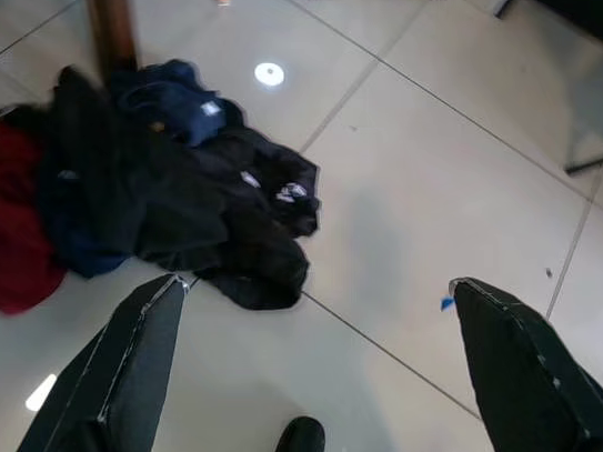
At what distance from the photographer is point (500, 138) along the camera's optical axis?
107.2cm

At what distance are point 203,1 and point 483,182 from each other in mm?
755

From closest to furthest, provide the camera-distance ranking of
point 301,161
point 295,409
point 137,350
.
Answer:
point 137,350 < point 295,409 < point 301,161

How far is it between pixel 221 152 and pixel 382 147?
369 mm

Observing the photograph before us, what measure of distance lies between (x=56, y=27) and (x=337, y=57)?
60.6 centimetres

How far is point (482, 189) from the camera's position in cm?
100.0

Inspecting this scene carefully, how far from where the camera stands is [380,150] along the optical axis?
0.99 m

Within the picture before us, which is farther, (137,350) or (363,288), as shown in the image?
(363,288)

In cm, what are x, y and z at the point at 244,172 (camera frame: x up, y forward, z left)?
(9.6, 82.4, 10.3)

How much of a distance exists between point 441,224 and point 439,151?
180mm

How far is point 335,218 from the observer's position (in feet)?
2.97

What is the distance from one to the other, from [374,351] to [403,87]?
618 millimetres

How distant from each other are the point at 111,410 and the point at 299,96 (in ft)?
3.23

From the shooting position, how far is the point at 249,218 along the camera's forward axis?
31.17 inches

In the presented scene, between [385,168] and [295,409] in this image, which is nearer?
[295,409]

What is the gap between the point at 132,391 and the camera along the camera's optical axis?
0.243 ft

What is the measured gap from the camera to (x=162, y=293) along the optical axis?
0.10 metres

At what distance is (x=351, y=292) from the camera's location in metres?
0.85

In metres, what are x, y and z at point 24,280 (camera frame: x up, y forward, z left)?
(-0.086, 0.707, 0.437)

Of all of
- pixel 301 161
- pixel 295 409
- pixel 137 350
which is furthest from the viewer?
pixel 301 161

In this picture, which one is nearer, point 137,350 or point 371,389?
point 137,350

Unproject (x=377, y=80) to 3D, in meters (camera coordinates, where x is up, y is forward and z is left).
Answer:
(0.338, 1.064, -0.175)

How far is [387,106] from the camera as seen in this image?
40.93 inches
